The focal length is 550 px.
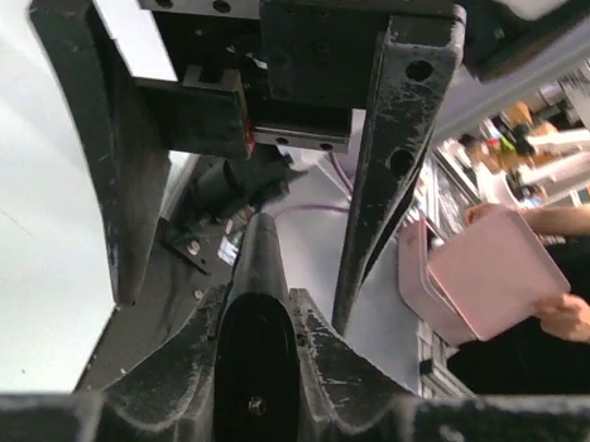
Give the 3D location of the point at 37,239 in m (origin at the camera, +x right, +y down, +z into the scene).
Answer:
(-0.236, 0.017, 0.483)

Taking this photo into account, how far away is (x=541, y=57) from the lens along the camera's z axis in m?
0.836

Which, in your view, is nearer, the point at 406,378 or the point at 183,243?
the point at 183,243

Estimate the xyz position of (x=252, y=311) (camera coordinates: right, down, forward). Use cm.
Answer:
(-0.9, 2.0, 11.7)

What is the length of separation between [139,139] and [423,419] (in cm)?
20.4

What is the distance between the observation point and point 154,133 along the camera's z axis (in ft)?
0.771

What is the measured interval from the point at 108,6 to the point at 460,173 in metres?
1.034

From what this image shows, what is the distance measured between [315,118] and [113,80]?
88 mm

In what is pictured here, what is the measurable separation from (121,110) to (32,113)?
0.400 meters

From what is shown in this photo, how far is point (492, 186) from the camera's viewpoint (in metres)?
1.511

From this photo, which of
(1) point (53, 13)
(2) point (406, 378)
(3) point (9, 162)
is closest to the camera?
(1) point (53, 13)

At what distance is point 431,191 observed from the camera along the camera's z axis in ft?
4.233

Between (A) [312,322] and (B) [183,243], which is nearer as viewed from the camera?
(A) [312,322]

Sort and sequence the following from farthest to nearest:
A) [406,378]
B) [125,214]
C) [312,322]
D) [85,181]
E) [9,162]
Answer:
[406,378] > [85,181] > [9,162] > [125,214] > [312,322]

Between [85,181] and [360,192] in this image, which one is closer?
[360,192]

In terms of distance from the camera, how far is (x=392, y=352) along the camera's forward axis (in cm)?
85.1

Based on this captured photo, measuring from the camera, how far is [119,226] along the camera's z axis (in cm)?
20.9

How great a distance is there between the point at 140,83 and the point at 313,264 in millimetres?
602

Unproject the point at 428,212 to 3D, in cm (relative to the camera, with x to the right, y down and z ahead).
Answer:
(29.4, -1.8, 122.0)

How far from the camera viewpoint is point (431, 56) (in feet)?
0.510

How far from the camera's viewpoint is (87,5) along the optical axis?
166mm

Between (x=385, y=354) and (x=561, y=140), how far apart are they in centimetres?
85.9

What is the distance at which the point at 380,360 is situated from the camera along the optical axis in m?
0.818
